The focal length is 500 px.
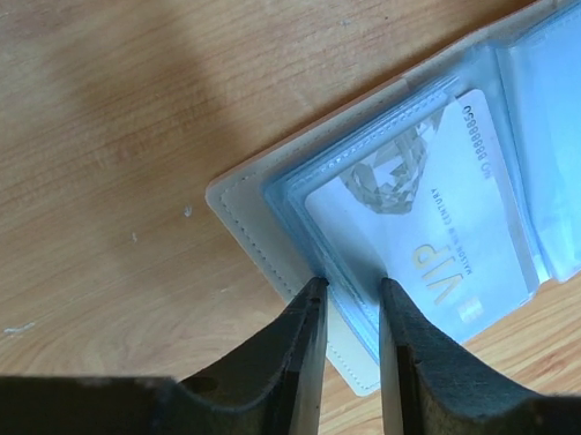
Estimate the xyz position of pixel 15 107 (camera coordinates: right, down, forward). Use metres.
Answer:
(-0.056, -0.022, 0.110)

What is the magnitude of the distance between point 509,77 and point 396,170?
3.9cm

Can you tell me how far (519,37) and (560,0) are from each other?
1.6 centimetres

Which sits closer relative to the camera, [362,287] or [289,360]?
[289,360]

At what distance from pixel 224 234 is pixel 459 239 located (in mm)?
70

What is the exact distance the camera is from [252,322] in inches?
6.10

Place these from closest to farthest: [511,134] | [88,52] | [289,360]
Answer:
[289,360] → [88,52] → [511,134]

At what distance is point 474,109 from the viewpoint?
129 mm

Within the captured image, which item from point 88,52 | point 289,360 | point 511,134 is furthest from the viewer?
point 511,134

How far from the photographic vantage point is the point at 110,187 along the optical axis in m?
0.12

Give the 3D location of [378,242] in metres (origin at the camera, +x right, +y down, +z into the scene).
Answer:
(0.025, 0.007, 0.142)

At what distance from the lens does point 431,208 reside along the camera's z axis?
14.0cm

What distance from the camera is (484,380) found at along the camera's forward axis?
7.2 cm

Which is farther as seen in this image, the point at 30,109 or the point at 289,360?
the point at 30,109

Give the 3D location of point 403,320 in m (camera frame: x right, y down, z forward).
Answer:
(0.024, 0.022, 0.105)

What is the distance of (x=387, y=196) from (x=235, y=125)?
4.5 cm

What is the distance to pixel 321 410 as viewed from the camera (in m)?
0.18

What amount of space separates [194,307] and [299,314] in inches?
1.85

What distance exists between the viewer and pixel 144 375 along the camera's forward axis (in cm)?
15.4

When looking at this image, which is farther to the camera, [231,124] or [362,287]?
[362,287]

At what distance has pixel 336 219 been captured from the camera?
0.14 meters

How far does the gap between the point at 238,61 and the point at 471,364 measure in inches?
3.20

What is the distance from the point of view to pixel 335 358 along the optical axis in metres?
0.17
